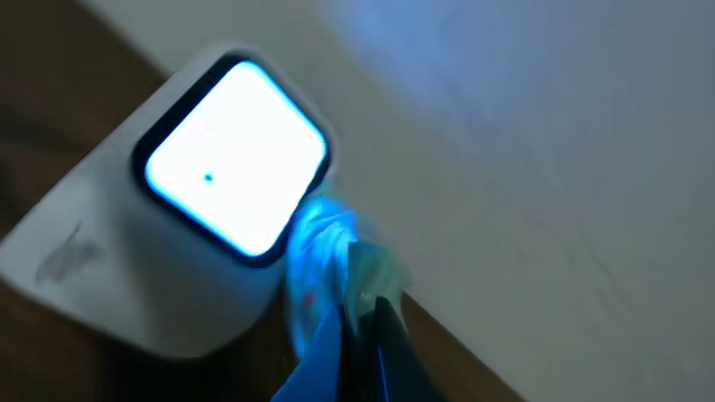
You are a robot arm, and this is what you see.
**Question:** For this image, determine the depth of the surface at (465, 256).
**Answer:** Approximately 0.278 m.

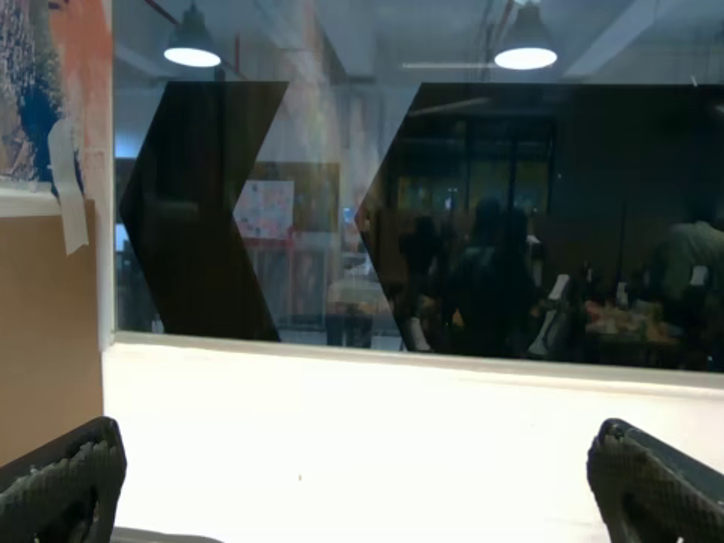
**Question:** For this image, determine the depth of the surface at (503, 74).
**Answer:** Approximately 0.723 m.

